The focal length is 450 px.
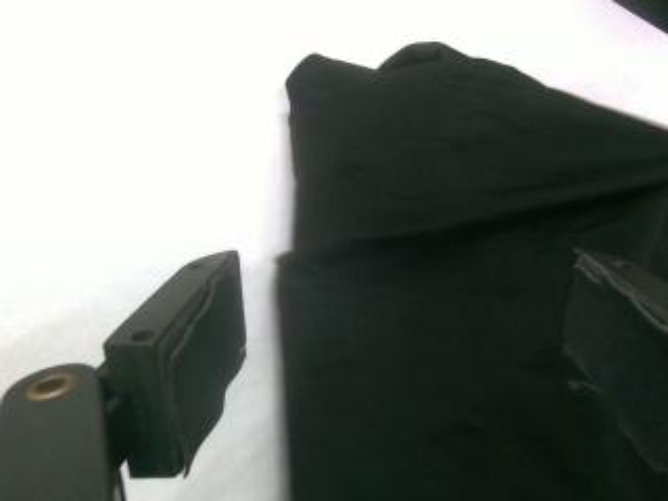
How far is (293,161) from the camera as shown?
0.230 m

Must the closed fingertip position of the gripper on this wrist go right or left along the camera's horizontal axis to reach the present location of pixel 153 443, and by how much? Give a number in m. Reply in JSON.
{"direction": "left", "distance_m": 0.041}

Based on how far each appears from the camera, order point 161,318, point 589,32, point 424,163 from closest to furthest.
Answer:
point 161,318
point 424,163
point 589,32

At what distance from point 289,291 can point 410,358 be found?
55mm

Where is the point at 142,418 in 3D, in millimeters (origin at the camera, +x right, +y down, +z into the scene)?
(-26, 23, 64)

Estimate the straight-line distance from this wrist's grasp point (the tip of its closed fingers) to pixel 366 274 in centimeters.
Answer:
8.0

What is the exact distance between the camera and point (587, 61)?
35.7cm

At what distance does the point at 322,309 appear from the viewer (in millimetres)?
180

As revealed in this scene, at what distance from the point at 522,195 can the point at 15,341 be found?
0.215m

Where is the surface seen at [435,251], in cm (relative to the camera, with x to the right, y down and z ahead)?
(4.6, 0.0, 20.4)

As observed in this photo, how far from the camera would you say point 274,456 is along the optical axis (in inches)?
5.85

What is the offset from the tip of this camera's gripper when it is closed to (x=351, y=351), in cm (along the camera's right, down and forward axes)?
(-0.9, 3.1, 5.8)

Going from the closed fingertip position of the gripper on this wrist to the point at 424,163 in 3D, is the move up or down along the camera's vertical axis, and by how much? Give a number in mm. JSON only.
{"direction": "up", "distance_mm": 51}

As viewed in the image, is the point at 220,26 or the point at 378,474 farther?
the point at 220,26

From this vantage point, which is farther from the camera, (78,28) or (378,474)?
(78,28)

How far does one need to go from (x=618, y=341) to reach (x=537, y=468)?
3.38 inches

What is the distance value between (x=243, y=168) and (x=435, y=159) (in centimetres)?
9.5

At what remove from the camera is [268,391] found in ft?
0.527

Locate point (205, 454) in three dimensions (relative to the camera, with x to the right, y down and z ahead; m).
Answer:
(-0.041, 0.065, 0.146)

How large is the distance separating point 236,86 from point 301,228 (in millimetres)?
105

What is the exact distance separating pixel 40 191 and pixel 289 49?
168 mm

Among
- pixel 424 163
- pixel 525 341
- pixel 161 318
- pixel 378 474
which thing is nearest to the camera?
pixel 161 318

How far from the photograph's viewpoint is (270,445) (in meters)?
0.150

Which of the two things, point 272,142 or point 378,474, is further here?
point 272,142

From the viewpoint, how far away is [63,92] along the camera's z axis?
0.754ft

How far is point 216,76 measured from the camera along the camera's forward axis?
0.849 feet

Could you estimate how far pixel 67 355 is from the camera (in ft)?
0.513
